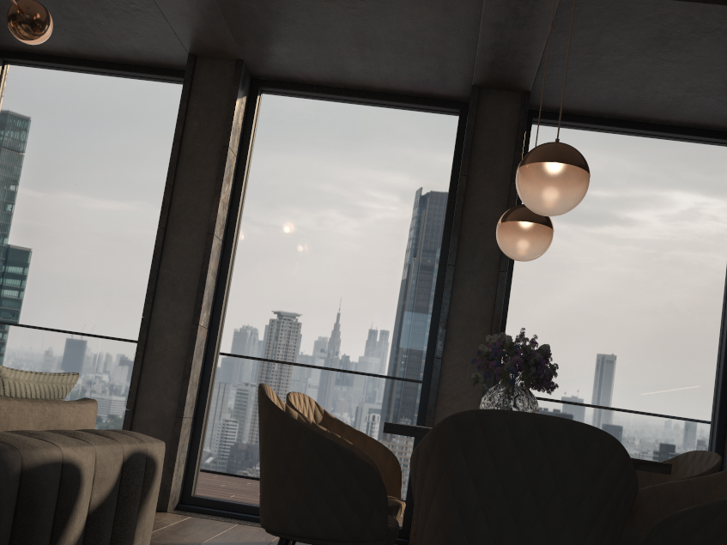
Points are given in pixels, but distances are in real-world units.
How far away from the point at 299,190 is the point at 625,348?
8.05 feet

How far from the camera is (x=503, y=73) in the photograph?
15.9ft

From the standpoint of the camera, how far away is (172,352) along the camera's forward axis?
4907mm

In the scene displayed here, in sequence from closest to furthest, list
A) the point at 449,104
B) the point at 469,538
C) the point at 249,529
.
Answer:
the point at 469,538 < the point at 249,529 < the point at 449,104

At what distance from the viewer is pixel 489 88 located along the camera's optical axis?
5085 mm

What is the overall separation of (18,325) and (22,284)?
0.29 metres

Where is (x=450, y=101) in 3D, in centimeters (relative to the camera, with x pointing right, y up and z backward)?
(60, 117, -533)

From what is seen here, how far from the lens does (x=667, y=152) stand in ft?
17.0

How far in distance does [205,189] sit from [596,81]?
2.58m

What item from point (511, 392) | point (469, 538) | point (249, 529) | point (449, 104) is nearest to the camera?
point (469, 538)

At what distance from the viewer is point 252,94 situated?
546 centimetres

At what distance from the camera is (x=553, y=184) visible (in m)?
2.41

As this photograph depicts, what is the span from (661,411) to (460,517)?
3688 millimetres

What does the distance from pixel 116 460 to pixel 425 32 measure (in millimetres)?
3119

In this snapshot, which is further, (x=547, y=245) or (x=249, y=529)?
(x=249, y=529)

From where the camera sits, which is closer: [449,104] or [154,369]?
[154,369]

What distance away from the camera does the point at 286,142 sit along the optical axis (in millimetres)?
5412

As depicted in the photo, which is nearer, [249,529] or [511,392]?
[511,392]

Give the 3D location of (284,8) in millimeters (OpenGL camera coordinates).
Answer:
(-449, 1500, -4497)

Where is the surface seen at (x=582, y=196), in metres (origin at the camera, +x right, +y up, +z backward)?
(0.70, 0.24, -2.46)

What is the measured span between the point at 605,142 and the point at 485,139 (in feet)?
2.88

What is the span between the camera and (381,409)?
16.4ft

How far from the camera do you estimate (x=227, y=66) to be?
5.27 metres
